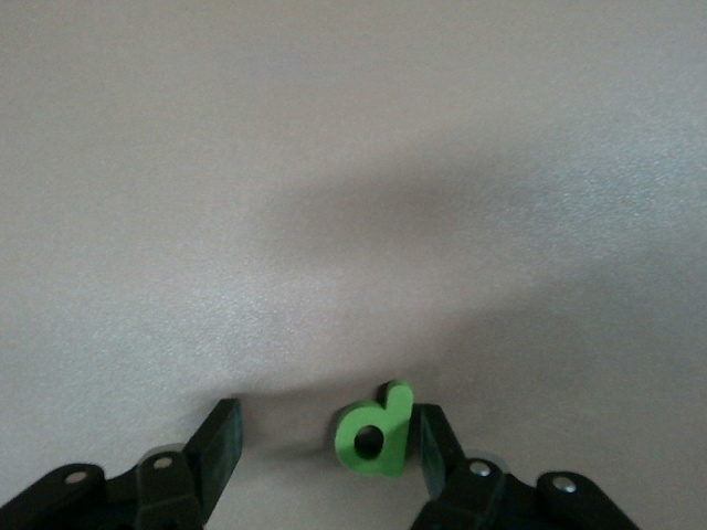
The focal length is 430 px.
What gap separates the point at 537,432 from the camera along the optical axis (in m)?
0.150

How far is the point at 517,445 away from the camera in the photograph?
0.150m

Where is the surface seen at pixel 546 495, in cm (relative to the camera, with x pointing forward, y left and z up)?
(9.9, -4.4, -5.3)

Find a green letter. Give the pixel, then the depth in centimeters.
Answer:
(376, 434), 15.1 centimeters

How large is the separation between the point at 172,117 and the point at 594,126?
15.0 centimetres

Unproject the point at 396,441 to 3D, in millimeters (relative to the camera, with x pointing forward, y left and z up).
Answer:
(144, -13, -58)

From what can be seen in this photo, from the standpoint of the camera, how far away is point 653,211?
0.486 feet

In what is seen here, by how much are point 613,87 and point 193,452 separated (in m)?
0.180

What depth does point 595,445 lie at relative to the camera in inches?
5.87

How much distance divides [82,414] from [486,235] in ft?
0.522

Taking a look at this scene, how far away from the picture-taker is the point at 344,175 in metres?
0.151

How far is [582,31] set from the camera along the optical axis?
149mm

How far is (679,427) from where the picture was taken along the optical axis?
148 millimetres

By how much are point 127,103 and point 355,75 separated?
0.272 feet

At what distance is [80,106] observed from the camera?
0.154m
